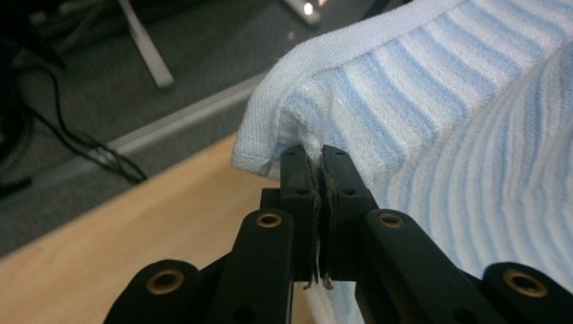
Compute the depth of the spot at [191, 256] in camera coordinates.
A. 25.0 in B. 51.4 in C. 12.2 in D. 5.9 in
C

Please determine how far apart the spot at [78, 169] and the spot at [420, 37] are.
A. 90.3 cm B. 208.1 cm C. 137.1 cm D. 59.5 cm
C

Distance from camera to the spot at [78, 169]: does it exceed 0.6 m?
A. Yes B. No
A

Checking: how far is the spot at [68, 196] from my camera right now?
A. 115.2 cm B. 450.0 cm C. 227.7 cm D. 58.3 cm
A

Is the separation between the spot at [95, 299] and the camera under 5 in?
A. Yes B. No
B

